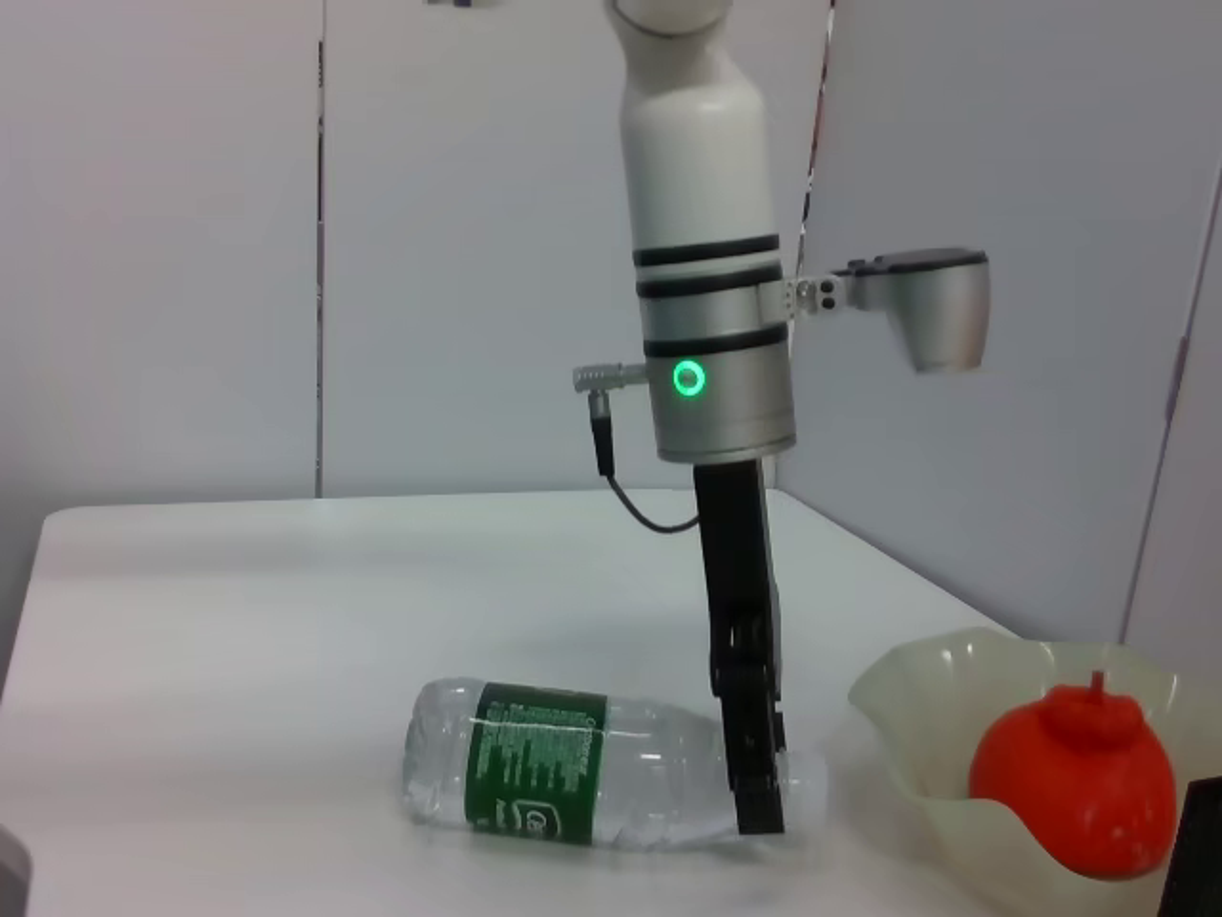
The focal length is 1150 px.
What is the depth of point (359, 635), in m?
0.685
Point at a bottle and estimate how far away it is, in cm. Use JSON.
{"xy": [503, 759], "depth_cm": 47.5}
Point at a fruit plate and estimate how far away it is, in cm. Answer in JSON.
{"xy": [936, 692], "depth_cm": 58.4}
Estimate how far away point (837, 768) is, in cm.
58.1
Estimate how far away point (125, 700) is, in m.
0.588
